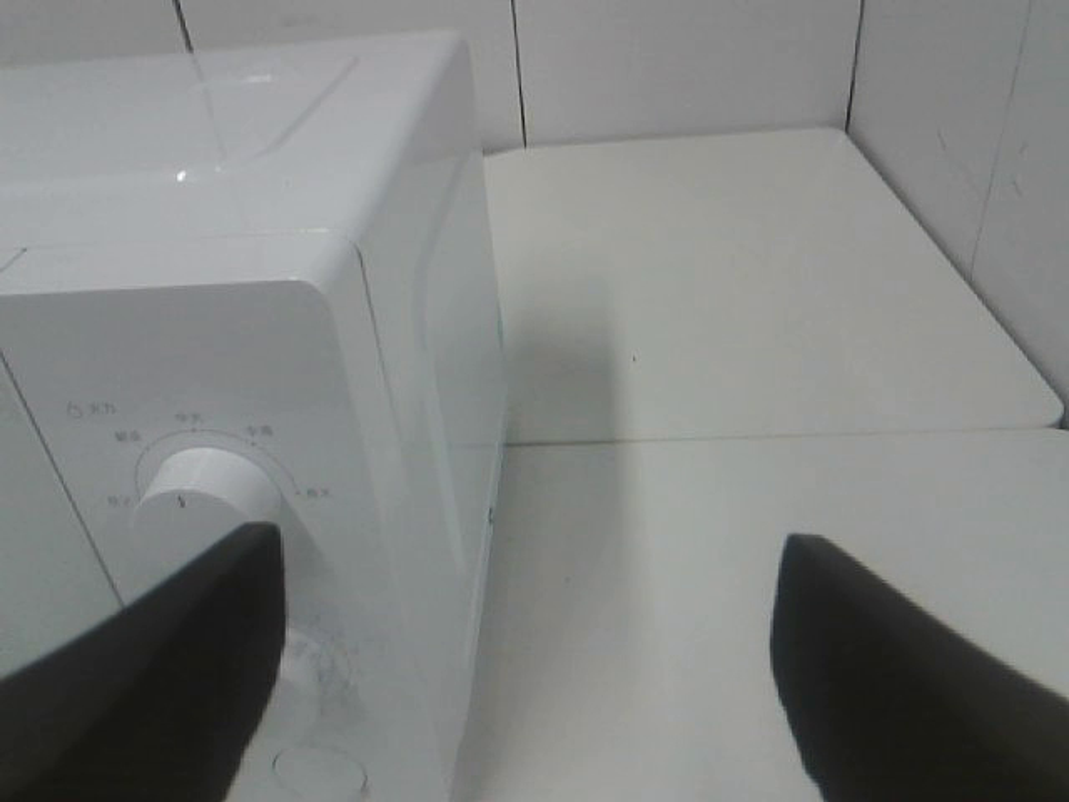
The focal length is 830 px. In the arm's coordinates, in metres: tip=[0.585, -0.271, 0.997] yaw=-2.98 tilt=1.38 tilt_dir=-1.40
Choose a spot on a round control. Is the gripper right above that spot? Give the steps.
Round control: pixel (206, 492)
Where the gripper would land: below the image
Gap right in the image: about -0.091 m
Gap up in the image: about 0.094 m
Image right, in the arm's axes = (cos(yaw), sin(yaw)) = (cos(-2.98), sin(-2.98)) = (-0.987, -0.161)
Image up, in the arm's axes = (-sin(yaw), cos(yaw)) = (0.161, -0.987)
Move = gap right * image right + gap up * image up = -0.091 * (-0.987, -0.161) + 0.094 * (0.161, -0.987) = (0.105, -0.078) m
Target = tip + move = (0.585, -0.271) + (0.105, -0.078) = (0.690, -0.349) m
Length of the move = sqrt(0.105^2 + (-0.078)^2) = 0.131 m
Lined up (within 0.02 m)? 0.131 >= 0.02, so no
